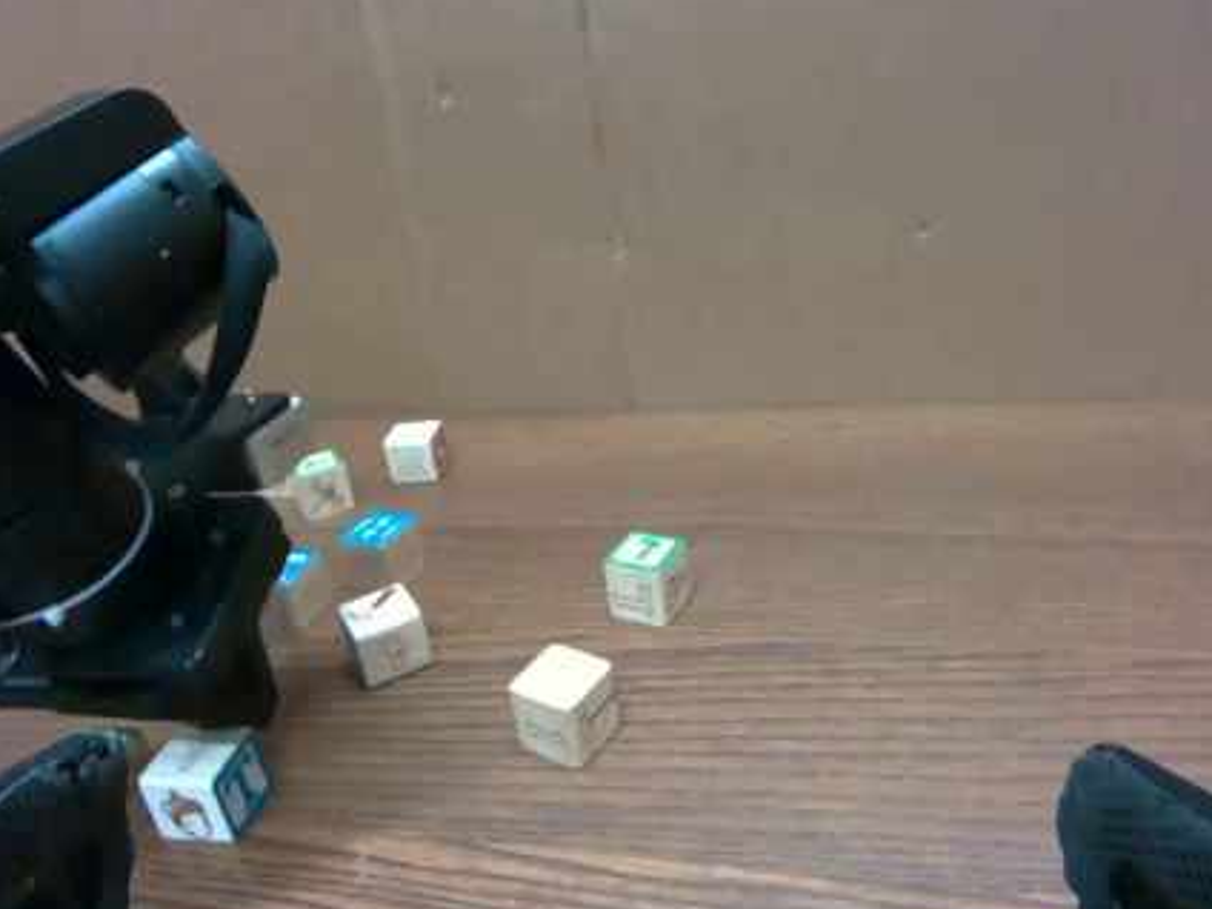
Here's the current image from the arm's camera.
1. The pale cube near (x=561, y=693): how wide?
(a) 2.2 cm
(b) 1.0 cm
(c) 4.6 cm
(c)
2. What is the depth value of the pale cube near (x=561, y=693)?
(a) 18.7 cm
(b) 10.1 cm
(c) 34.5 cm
(c)
